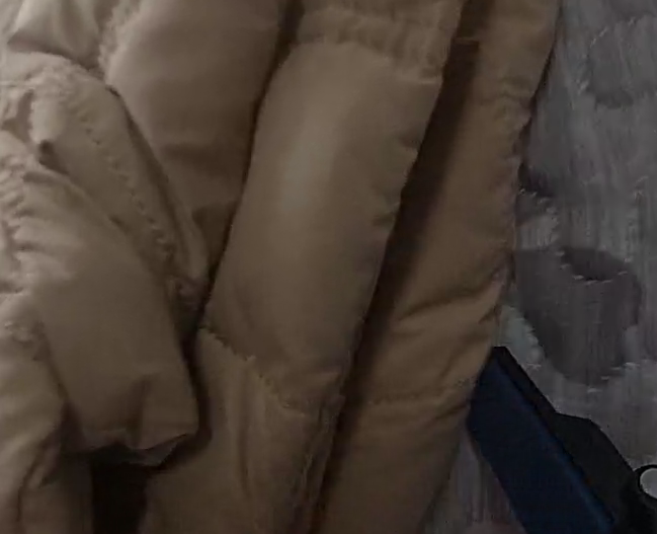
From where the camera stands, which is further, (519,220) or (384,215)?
(519,220)

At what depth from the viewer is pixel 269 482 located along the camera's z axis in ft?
0.29

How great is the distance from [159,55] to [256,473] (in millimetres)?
62

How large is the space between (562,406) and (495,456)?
16mm

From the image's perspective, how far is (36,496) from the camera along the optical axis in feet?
0.25

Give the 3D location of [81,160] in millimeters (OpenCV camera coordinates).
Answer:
(-35, -15, 82)

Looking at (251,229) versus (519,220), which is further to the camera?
(519,220)

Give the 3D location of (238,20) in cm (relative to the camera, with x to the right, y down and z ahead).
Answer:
(-1.2, -3.4, 8.1)

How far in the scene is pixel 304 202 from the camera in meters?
0.08

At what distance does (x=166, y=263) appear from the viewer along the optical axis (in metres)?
0.09

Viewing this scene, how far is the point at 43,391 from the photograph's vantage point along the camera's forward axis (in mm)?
76

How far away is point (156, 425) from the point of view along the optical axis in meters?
0.08

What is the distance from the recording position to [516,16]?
0.325 feet

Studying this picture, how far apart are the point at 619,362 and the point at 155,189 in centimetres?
8.3

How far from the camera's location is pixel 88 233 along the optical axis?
3.18 inches

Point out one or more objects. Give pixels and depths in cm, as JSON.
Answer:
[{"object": "jacket", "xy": [177, 15], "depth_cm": 8.0}]

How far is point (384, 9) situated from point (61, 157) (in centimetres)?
5.1
